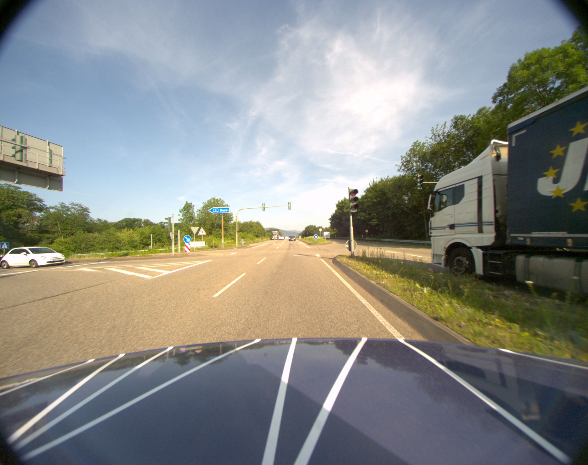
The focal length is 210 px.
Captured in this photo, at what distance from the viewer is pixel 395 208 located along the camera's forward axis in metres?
36.8

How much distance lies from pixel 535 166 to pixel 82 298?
12253 mm

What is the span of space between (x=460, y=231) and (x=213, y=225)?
45.9 meters

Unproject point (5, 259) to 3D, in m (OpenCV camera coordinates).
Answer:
(-20.51, 1.74, 14.63)

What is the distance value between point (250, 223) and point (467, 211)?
7518 centimetres

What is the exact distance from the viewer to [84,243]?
6637cm

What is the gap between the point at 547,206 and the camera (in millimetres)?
4224

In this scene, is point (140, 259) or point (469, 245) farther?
point (140, 259)

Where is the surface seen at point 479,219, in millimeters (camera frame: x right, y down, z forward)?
(5141, -415, 5745)

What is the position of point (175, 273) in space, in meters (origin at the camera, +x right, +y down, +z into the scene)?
(-5.82, 1.88, 9.99)

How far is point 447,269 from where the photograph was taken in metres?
6.86

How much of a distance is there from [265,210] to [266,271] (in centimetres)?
2214

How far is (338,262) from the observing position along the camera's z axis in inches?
401

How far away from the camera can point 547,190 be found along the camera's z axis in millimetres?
4195

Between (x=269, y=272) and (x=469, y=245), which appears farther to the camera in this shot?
(x=269, y=272)

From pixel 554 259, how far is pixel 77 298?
12665 mm

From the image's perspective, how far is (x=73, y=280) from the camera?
939 cm

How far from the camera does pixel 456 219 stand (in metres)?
6.50

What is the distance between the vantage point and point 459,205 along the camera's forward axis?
6.38 metres

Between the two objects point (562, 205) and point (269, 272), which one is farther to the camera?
point (269, 272)

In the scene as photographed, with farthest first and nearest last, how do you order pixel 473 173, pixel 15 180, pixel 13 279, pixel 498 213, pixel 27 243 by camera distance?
pixel 27 243 > pixel 15 180 > pixel 13 279 > pixel 473 173 > pixel 498 213

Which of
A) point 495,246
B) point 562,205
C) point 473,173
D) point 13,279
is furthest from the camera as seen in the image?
point 13,279

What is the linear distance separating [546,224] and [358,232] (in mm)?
61551
